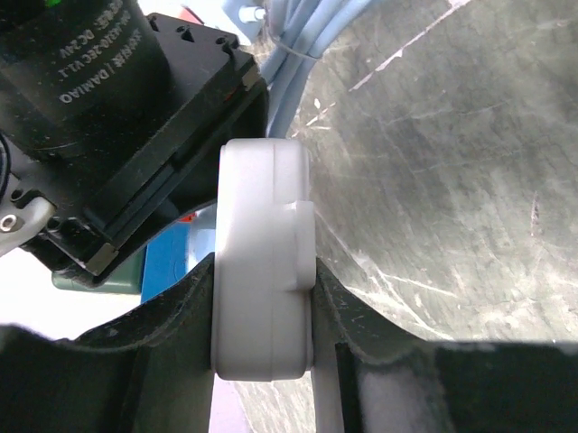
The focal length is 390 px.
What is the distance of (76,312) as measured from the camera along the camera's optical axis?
583mm

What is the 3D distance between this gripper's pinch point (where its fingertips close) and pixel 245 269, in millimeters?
28

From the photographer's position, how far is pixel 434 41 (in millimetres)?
200

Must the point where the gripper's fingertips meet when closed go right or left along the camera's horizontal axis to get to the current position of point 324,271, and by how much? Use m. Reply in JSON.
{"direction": "right", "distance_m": 0.019}

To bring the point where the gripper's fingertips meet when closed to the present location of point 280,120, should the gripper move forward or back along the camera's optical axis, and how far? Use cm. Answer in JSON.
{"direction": "forward", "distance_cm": 4.8}

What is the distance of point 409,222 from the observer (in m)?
0.243

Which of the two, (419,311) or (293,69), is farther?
(419,311)

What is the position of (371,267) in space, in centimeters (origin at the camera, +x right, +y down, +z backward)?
(6.0, 3.7, -28.5)

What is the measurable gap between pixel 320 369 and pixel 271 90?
131mm

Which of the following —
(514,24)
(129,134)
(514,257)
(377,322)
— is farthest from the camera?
(514,257)

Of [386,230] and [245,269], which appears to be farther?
[386,230]

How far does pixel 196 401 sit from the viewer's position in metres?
0.097

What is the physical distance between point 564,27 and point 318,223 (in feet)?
0.697

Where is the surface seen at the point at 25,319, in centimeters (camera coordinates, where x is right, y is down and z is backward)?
(-38.4, 15.1, -55.7)

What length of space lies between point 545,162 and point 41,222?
0.631 ft

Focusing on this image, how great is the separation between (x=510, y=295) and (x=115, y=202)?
0.616 feet

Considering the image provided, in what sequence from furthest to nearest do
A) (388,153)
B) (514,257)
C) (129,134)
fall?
(388,153), (514,257), (129,134)

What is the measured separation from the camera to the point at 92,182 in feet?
0.357

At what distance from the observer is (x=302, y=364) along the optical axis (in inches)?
4.56

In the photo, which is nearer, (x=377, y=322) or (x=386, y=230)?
(x=377, y=322)

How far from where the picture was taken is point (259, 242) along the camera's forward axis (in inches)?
4.86

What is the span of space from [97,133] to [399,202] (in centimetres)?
18.4

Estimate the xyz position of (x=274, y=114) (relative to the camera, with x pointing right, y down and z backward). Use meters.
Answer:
(-0.007, -0.051, -0.193)

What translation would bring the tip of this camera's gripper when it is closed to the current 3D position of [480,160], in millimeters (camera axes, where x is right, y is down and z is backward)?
(103, -46, -44)

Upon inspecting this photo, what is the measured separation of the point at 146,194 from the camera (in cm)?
12.4

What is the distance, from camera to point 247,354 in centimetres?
11.5
